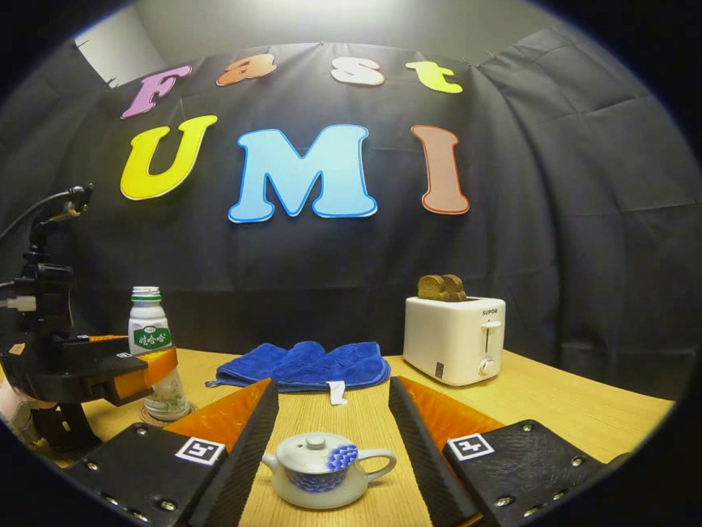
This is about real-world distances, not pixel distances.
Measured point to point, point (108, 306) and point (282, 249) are 22.2 in apart.
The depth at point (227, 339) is 21.9 in.
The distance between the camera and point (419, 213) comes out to 26.3 in.
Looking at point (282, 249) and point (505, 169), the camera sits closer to point (282, 249).
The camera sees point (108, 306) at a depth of 19.3 in.
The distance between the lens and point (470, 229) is 27.2 in.
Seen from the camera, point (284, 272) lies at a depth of 23.2 in.
